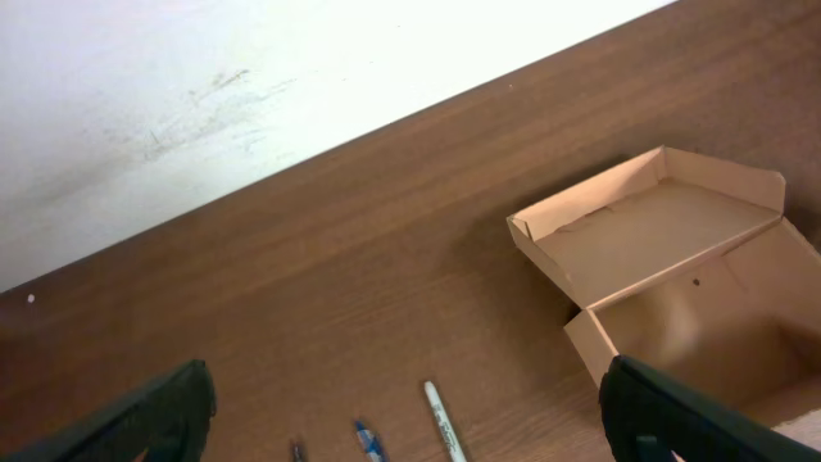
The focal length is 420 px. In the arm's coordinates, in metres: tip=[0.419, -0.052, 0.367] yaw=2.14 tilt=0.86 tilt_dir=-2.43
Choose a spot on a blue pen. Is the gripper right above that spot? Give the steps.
Blue pen: at (366, 438)
Where the gripper would land: (469, 399)
Error right in the picture ≈ -0.109 m
Error up in the picture ≈ -0.038 m
Picture right, in the arm's axes = (cos(yaw), sin(yaw)) = (cos(2.14), sin(2.14)) = (-0.539, 0.842)
Picture up, in the arm's axes = (-sin(yaw), cos(yaw)) = (-0.842, -0.539)
Move = error right × picture right + error up × picture up = -0.109 × (-0.539, 0.842) + (-0.038) × (-0.842, -0.539) = (0.091, -0.071) m
New position = tip + move = (0.419, -0.052) + (0.091, -0.071) = (0.510, -0.123) m
Length of the move = √(0.091² + (-0.071)²) = 0.115 m
Lined up (within 0.02 m)? 0.115 ≥ 0.02, so no
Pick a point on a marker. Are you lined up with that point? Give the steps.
Marker: at (445, 429)
Where the gripper would land: (469, 399)
Error right in the picture ≈ -0.026 m
Error up in the picture ≈ -0.029 m
Picture right, in the arm's axes = (cos(yaw), sin(yaw)) = (cos(2.14), sin(2.14)) = (-0.539, 0.842)
Picture up, in the arm's axes = (-sin(yaw), cos(yaw)) = (-0.842, -0.539)
Move = error right × picture right + error up × picture up = -0.026 × (-0.539, 0.842) + (-0.029) × (-0.842, -0.539) = (0.038, -0.006) m
New position = tip + move = (0.419, -0.052) + (0.038, -0.006) = (0.457, -0.058) m
Length of the move = √(0.038² + (-0.006)²) = 0.038 m
Lined up (within 0.02 m)? 0.038 ≥ 0.02, so no
